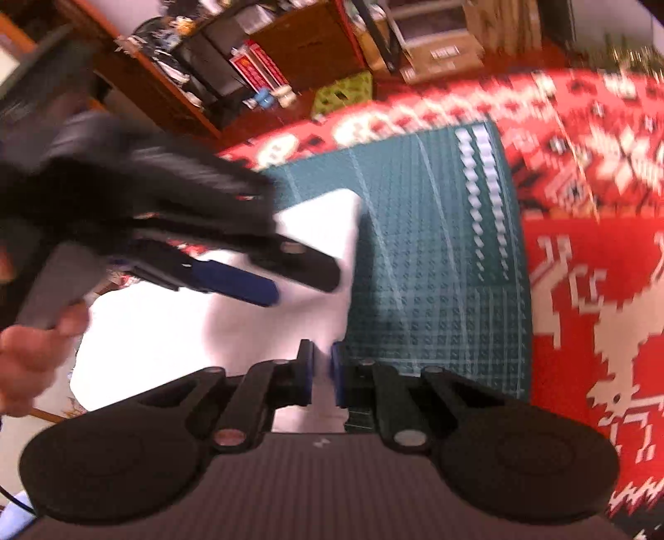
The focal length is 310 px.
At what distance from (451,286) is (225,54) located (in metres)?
2.474

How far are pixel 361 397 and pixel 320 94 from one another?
1.600 metres

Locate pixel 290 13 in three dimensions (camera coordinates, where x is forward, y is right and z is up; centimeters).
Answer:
(115.5, -17.4, 134.4)

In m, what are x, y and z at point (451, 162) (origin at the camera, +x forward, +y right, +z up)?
(0.256, 0.119, 0.105)

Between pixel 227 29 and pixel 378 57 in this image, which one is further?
pixel 227 29

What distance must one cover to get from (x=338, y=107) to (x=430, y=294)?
4.189 ft

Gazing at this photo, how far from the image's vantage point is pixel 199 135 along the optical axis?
85.42 inches

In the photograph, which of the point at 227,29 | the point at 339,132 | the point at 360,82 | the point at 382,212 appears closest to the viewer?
the point at 382,212

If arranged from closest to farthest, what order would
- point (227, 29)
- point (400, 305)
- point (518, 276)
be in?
point (518, 276)
point (400, 305)
point (227, 29)

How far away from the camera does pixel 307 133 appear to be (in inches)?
15.67

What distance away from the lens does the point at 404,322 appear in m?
0.215

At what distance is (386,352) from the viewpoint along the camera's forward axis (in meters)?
0.212

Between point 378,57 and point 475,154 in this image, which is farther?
point 378,57

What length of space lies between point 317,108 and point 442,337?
1.405m

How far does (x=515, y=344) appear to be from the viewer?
0.553ft

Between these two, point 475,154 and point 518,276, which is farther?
point 475,154

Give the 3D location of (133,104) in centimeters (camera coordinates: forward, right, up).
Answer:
(215.8, -179.4, 159.9)

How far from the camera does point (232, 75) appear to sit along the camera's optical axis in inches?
79.39

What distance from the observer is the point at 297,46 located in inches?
53.28

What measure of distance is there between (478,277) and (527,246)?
4.9 cm

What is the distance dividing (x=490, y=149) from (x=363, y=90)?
1208mm

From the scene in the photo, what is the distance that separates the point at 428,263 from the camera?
0.227 metres

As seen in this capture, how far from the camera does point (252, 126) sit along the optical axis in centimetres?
173.1
